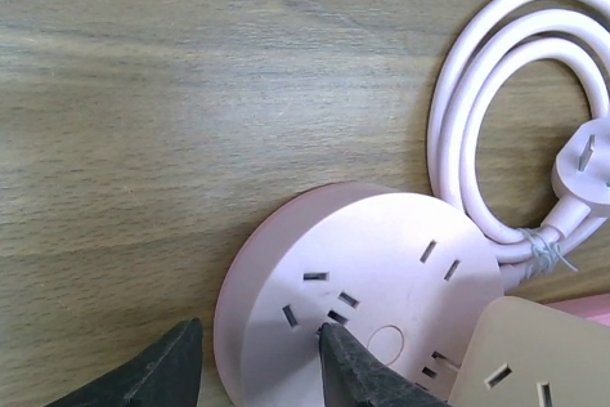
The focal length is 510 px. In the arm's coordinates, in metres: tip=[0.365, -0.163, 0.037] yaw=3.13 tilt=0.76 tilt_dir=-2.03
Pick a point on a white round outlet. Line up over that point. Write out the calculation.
White round outlet: at (389, 263)
Going straight down, the gripper lands at: (260, 331)
Error right in the picture: about 0.041 m
Error up in the picture: about 0.018 m
Picture right, in the arm's axes = (cos(yaw), sin(yaw)) = (cos(3.13), sin(3.13)) = (-1.000, 0.012)
Picture up, in the arm's axes = (-sin(yaw), cos(yaw)) = (-0.012, -1.000)
Move = error right * picture right + error up * picture up = 0.041 * (-1.000, 0.012) + 0.018 * (-0.012, -1.000) = (-0.041, -0.018) m
Goal = tip + move = (0.365, -0.163) + (-0.041, -0.018) = (0.324, -0.181) m
Length of the move = sqrt((-0.041)^2 + (-0.018)^2) = 0.045 m
Lined up before the move (within 0.02 m)? 0.045 >= 0.02, so no
